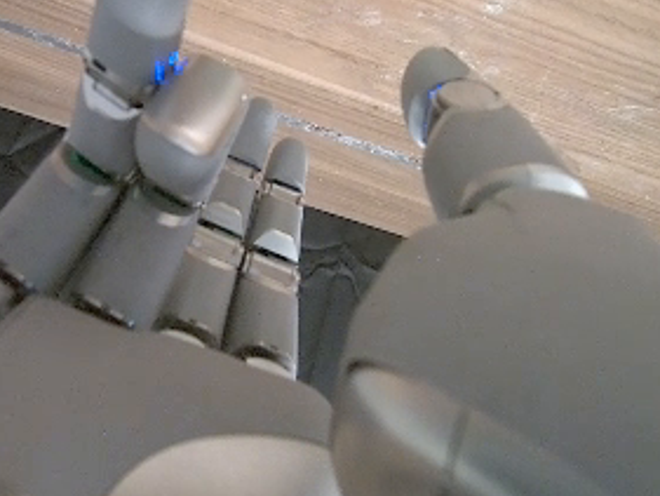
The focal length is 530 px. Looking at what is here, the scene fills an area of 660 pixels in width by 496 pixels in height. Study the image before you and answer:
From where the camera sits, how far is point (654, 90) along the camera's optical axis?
27.3 cm

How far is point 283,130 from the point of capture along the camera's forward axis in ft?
1.375

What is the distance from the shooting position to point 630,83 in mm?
270

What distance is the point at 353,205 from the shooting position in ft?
1.999

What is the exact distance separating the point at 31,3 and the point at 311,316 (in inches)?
18.13

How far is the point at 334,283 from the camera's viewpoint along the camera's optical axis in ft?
2.224

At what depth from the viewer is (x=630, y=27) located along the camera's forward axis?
23.1 centimetres

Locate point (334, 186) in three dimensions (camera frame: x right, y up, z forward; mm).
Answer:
(1, 59, 548)

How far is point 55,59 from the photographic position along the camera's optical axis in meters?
0.372

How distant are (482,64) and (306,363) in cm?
45.2

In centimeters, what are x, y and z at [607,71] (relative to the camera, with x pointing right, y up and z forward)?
(12.3, 7.6, 26.5)

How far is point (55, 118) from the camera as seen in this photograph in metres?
0.525

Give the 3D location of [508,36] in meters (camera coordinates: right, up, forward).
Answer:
(0.077, 0.088, 0.249)

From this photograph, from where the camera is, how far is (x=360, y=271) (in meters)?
0.690
